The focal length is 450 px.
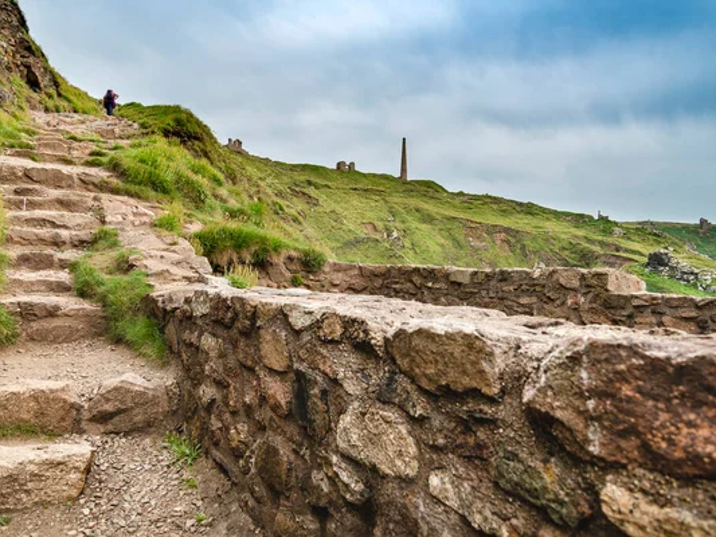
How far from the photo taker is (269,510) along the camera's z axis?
235cm

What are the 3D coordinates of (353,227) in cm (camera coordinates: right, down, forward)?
(-18, -175, 1931)

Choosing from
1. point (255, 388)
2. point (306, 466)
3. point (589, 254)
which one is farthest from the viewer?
point (589, 254)

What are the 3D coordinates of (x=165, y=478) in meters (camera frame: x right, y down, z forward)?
(-1.21, 1.32, 2.83)

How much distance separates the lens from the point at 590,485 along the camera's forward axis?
117cm

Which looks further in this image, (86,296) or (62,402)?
(86,296)

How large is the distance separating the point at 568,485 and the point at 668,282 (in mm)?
8858

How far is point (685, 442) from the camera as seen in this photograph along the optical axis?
101 cm

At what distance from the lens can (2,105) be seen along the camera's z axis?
10915 mm

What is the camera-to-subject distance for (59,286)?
470 cm

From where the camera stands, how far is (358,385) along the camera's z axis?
1.84 meters

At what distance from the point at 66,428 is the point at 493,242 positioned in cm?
2415

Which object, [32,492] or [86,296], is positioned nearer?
[32,492]

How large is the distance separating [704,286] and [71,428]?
10212mm

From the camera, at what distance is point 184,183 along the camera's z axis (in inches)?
343

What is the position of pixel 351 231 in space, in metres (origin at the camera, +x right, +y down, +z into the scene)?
(-0.28, -1.51, 18.42)

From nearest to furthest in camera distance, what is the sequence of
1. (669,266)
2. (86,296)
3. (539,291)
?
(86,296)
(539,291)
(669,266)

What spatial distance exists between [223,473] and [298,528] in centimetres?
91

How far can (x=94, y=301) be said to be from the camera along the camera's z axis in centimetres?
447

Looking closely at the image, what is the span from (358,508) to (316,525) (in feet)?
1.19

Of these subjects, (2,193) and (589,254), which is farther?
(589,254)

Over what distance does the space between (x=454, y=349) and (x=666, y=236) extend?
3584cm

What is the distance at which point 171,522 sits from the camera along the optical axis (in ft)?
8.35
